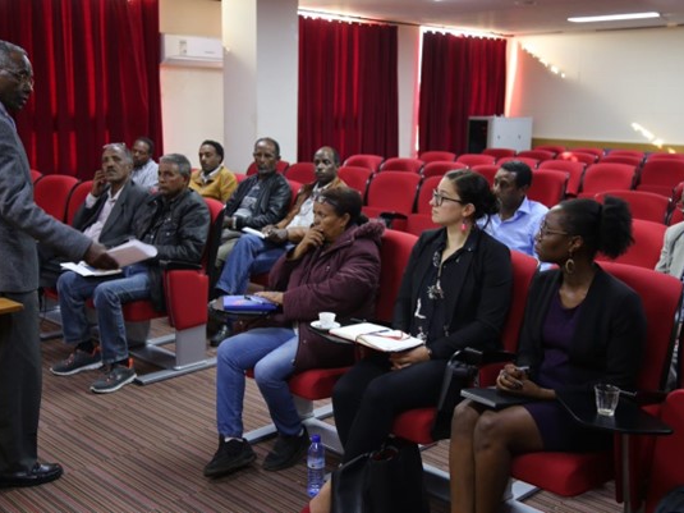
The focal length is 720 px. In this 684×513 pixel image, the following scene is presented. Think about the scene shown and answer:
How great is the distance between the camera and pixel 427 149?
12903mm

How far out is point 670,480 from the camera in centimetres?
210

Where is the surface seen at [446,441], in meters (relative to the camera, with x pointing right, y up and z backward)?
(0.48, -0.86, -3.33)

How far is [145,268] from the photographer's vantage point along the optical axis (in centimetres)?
416

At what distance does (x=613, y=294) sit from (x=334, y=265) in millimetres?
1177

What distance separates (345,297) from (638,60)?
1157cm

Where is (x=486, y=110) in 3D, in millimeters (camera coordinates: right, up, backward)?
(2804, 2829, -13992)

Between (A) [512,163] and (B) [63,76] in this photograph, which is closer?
(A) [512,163]

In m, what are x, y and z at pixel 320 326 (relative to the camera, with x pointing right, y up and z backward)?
(-0.08, -0.26, -2.70)

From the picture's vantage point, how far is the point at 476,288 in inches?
106

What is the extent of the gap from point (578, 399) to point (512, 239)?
184cm

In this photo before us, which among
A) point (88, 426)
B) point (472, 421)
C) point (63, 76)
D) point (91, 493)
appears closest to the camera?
point (472, 421)

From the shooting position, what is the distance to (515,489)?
9.42 feet

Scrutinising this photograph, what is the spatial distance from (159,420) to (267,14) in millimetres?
5806

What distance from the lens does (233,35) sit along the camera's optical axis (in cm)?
837

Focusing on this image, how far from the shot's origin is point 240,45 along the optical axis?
8.32 metres

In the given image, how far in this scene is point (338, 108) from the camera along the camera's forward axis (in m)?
11.3

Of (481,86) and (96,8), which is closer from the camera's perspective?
(96,8)

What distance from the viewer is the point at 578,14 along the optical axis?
432 inches

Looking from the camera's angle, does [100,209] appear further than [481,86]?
No

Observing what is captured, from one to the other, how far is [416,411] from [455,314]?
411 mm

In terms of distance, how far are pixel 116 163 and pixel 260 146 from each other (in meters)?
1.46

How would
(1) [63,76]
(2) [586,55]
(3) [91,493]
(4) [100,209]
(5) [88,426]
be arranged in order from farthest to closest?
1. (2) [586,55]
2. (1) [63,76]
3. (4) [100,209]
4. (5) [88,426]
5. (3) [91,493]
